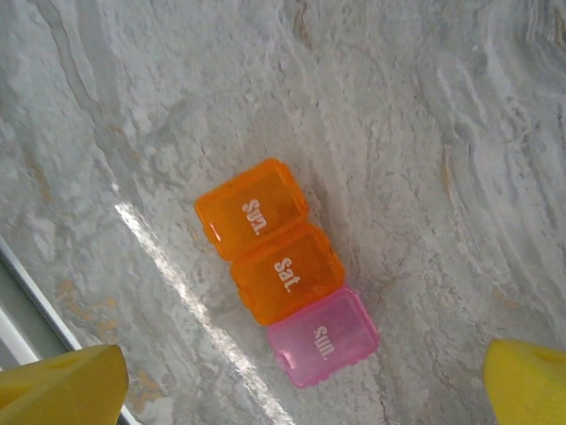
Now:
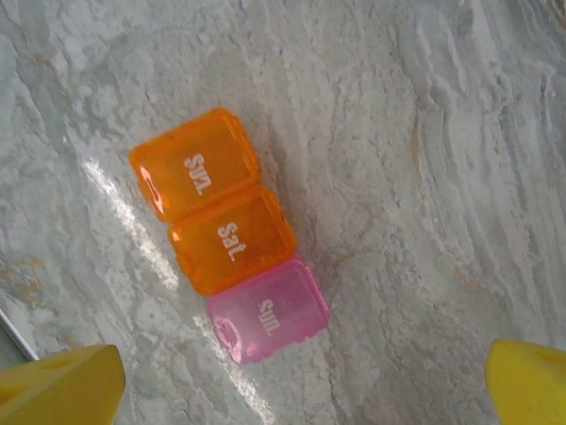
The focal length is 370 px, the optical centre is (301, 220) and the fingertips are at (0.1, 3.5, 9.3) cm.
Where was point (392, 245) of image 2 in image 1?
[431, 270]
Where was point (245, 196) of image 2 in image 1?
[297, 234]
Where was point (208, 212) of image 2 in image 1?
[264, 250]
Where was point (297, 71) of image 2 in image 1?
[333, 119]
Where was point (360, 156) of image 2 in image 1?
[395, 189]
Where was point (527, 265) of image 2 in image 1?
[564, 281]
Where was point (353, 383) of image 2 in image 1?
[404, 405]
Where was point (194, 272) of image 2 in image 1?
[254, 304]
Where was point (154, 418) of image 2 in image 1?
out of view
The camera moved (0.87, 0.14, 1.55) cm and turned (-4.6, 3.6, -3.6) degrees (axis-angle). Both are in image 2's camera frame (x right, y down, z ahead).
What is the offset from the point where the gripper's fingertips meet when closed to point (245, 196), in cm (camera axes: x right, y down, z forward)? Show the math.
In image 1: (297, 234)
Lens distortion: small
Without the rotation = (297, 234) rotated by (4.6, -3.6, 3.6) degrees = (274, 203)
Disparity in x = 274 - 245 = 29 px
Pixels from centre = 274 - 301 = -27 px
Depth = (focal length * move right - pixels from centre * move ahead) / disparity = (370 * 0.87 - (-27) * 1.55) / 29 = (321.9 - (-41.85)) / 29 = 363.75 / 29 = 12.5 cm
Right of the camera = (x - centre x) * depth / focal length = (245 - 301) * 12.5 / 370 = -1.9 cm
Down from the camera = (y - centre y) * depth / focal length = (196 - 220) * 12.5 / 370 = -0.8 cm
Offset = (right, down, depth) - fingertips = (-1.9, -0.8, 12.5) - (0.1, 3.5, 9.3) = (-2.0, -4.3, 3.2) cm
Between the fingers? no
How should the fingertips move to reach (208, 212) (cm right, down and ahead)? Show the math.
In image 1: (264, 250)
Lens distortion: small
Without the rotation = (264, 250) rotated by (4.6, -3.6, 3.6) degrees = (240, 217)
Disparity in x = 240 - 208 = 32 px
Pixels from centre = 240 - 301 = -61 px
Depth = (focal length * move right - pixels from centre * move ahead) / disparity = (370 * 0.87 - (-61) * 1.55) / 32 = (321.9 - (-94.55)) / 32 = 416.45 / 32 = 13.0 cm
Right of the camera = (x - centre x) * depth / focal length = (208 - 301) * 13.0 / 370 = -3.3 cm
Down from the camera = (y - centre y) * depth / focal length = (212 - 220) * 13.0 / 370 = -0.3 cm
Offset = (right, down, depth) - fingertips = (-3.3, -0.3, 13.0) - (0.1, 3.5, 9.3) = (-3.4, -3.8, 3.7) cm
Between the fingers? no
